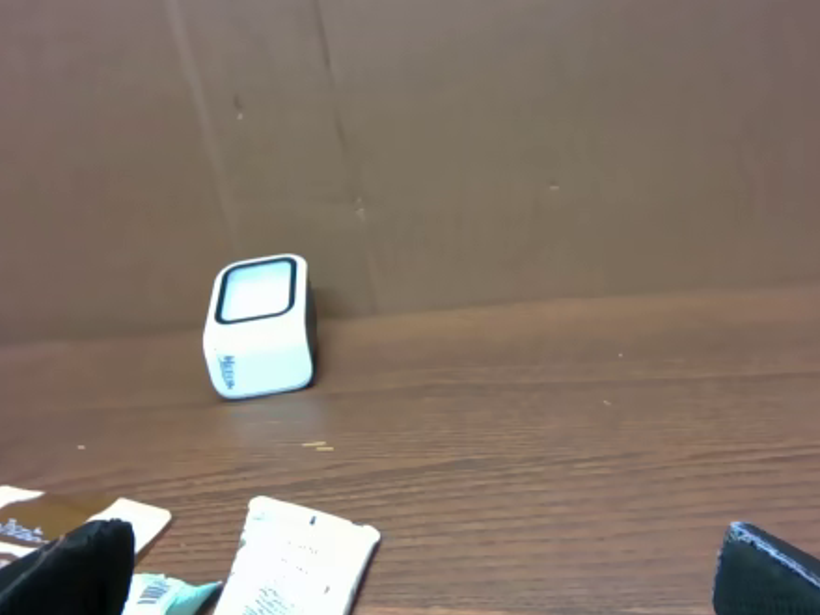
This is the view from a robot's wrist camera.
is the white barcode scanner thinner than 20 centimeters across yes
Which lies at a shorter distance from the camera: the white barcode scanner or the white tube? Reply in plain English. The white tube is nearer.
